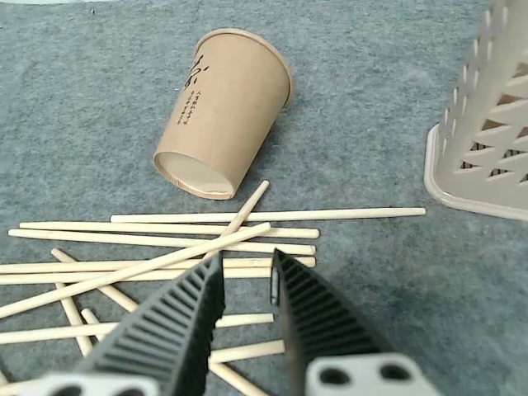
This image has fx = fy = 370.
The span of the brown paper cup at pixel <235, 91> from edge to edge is 5.5 cm.
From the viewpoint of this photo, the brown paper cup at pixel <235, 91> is 20.7 cm away.
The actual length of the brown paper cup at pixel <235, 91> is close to 10.0 cm.
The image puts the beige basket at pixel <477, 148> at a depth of 17.7 cm.
